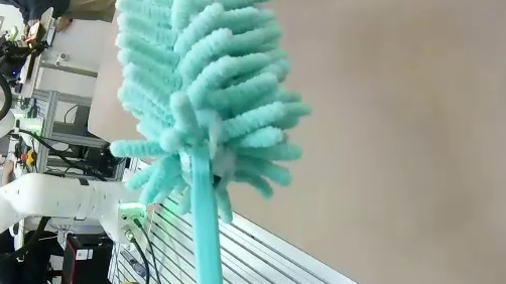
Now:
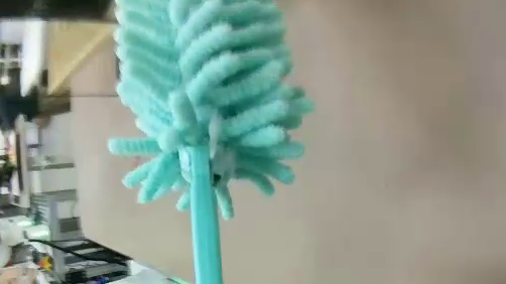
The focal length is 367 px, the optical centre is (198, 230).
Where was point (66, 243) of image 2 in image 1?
[52, 143]
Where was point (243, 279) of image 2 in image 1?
[250, 200]
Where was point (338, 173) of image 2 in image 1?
[377, 124]
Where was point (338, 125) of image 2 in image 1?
[390, 84]
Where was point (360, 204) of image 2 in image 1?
[390, 155]
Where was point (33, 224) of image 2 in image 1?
[26, 116]
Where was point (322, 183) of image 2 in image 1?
[359, 129]
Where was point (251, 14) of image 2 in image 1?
moved
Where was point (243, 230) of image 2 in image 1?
hidden
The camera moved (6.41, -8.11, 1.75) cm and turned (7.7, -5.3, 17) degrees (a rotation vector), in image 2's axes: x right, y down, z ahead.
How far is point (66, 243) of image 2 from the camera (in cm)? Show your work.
Same point in image 1: (52, 143)
Lens distortion: too large to triangulate
Depth ≈ 235.8 cm
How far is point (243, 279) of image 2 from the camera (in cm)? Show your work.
Same point in image 1: (250, 200)
Lens distortion: small
With the camera's turn undone = (250, 200) rotated by (-7.7, 5.3, -17) degrees = (280, 230)
Shift in y = 230 − 279 = -49 px
Pixels from centre = 230 − 230 = 0 px
Depth = (focal length × move down − pixels from centre × move ahead) ÷ shift = (367 × (-8.11) − 0 × 1.75) ÷ (-49) = (-2976.37 − 0) ÷ (-49) = -2976.37 ÷ (-49) = 60.7 cm
